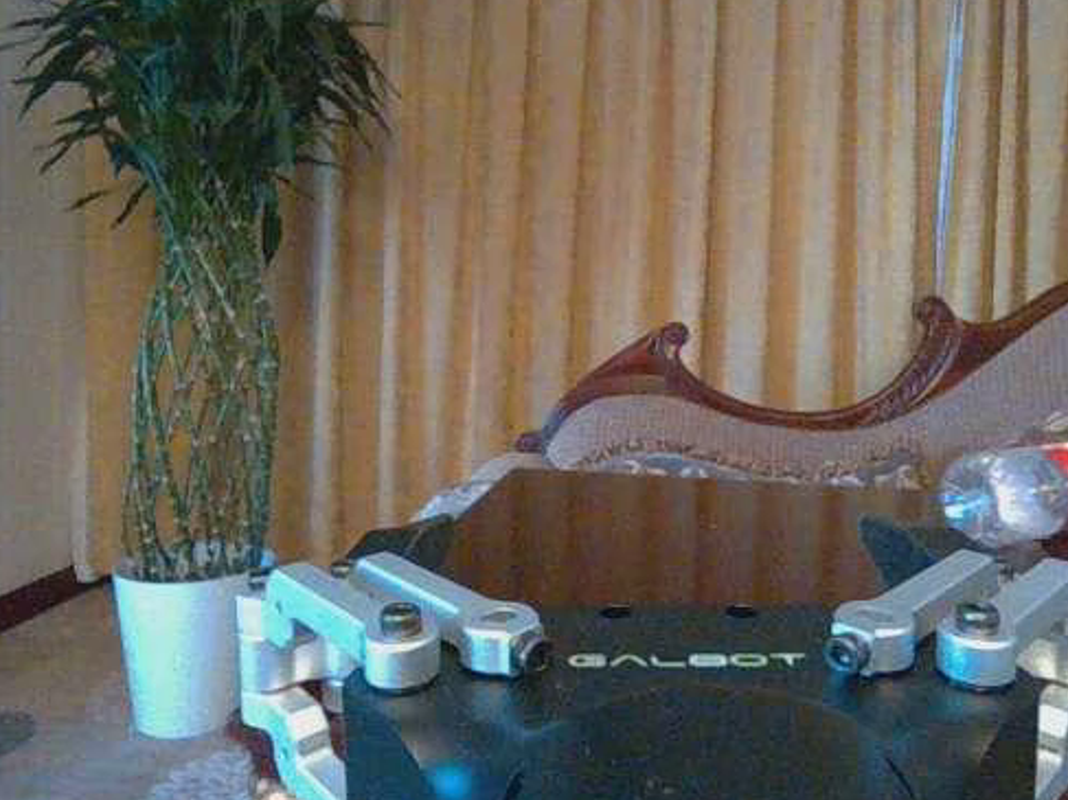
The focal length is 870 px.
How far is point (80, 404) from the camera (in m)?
2.579
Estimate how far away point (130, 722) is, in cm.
187.0
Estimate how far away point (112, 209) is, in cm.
251.0
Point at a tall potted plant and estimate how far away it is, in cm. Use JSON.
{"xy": [196, 33], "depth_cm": 173.6}
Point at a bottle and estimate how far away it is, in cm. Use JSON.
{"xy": [1003, 496], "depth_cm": 55.5}
